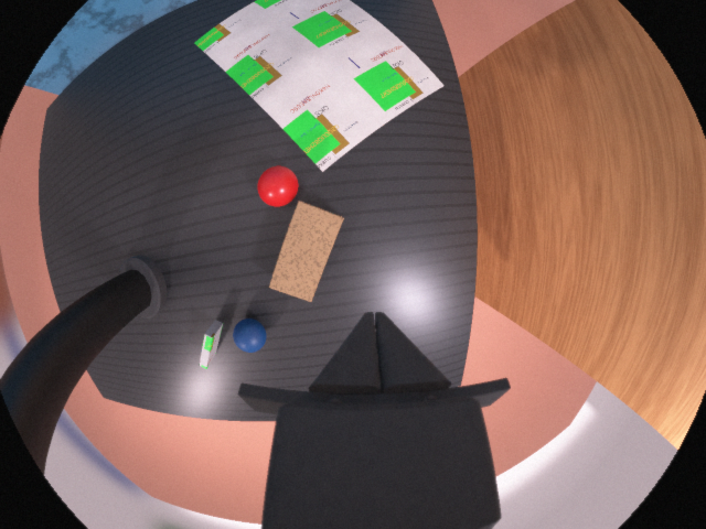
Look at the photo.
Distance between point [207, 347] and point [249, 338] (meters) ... 0.064
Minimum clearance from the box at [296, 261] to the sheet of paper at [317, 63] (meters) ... 0.040
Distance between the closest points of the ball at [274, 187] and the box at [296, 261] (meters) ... 0.007
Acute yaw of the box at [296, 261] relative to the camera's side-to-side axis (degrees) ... 68
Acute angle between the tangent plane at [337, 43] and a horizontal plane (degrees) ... 0
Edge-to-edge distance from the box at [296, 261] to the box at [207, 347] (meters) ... 0.103
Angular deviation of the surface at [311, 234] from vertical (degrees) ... 90
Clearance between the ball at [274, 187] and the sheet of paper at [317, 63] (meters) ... 0.030
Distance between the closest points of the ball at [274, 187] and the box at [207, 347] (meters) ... 0.170
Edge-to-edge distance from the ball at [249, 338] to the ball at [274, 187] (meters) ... 0.137
